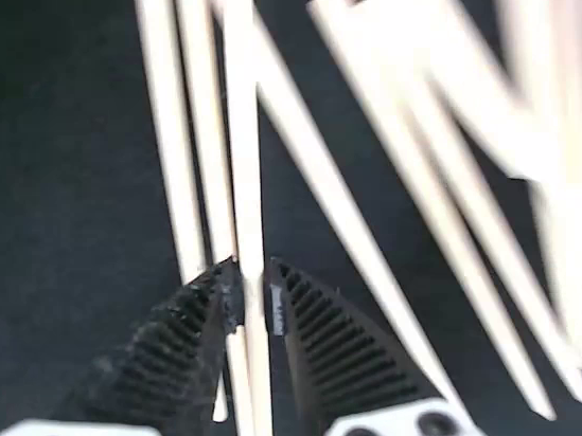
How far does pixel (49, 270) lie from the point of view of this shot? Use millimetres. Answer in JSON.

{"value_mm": 149}

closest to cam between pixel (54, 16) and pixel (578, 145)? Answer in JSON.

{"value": "pixel (54, 16)"}

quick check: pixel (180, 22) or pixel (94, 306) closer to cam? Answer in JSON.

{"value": "pixel (180, 22)"}

